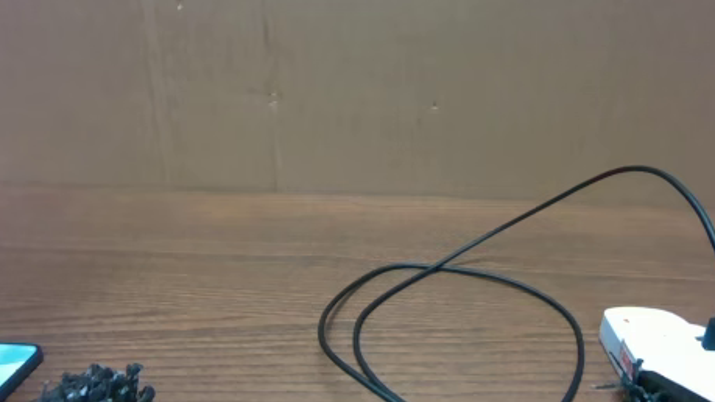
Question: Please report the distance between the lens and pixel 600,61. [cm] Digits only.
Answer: 53.9

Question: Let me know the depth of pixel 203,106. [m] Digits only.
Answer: 0.618

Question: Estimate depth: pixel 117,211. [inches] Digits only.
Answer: 23.7

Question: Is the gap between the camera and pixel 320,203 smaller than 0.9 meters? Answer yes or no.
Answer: Yes

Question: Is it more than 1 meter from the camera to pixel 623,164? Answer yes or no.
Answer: No

